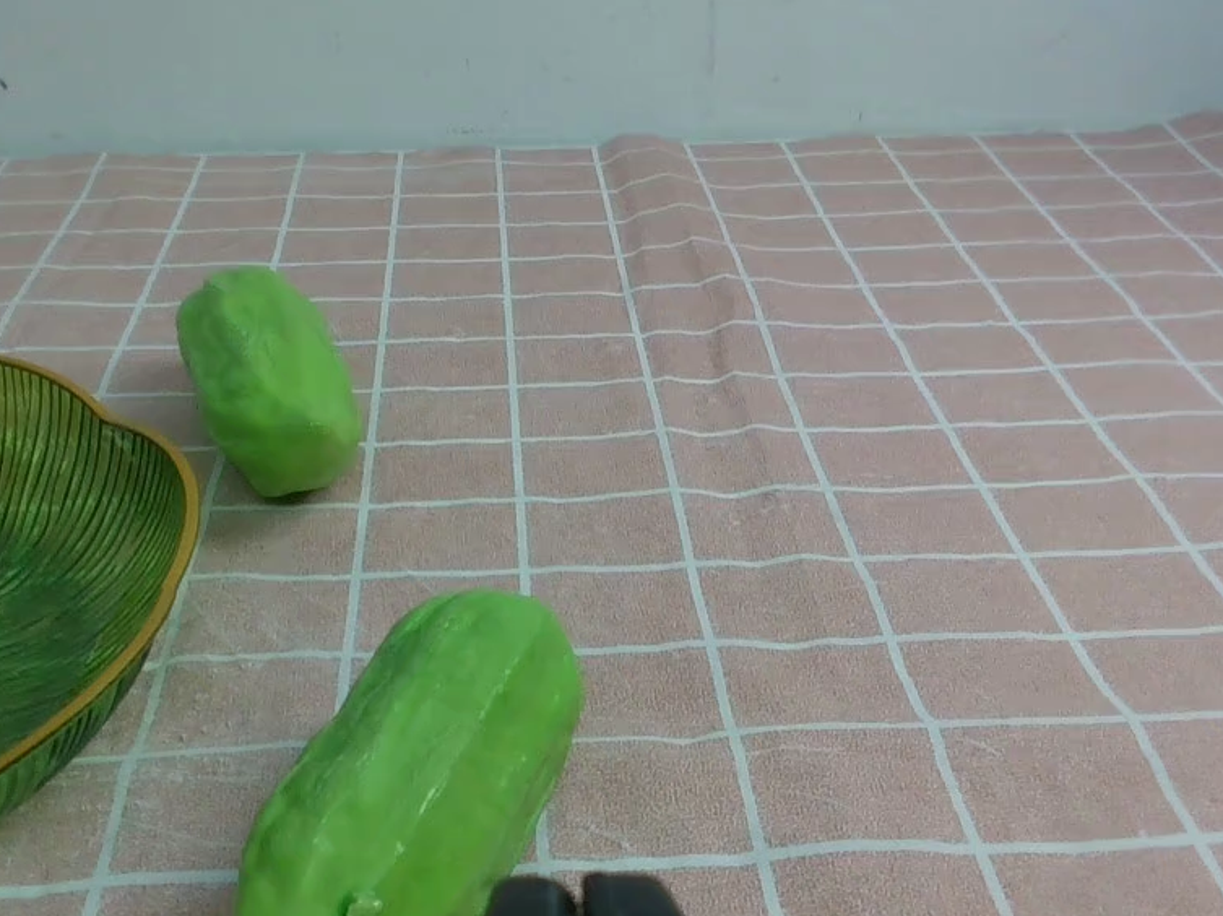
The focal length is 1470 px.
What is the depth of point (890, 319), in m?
0.565
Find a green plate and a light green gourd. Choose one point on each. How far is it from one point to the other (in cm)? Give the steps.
Green plate: at (77, 483), depth ~ 43.0 cm
Light green gourd: at (268, 380), depth ~ 43.3 cm
Offset in the image plane ~ 6.3 cm
Depth offset = 43.3 - 43.0 = 0.3 cm
Total distance = sqrt(offset in the image plane**2 + depth offset**2) = sqrt(6.3**2 + 0.3**2) = 6.3 cm
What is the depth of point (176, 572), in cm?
35.8
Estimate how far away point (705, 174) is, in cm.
69.5
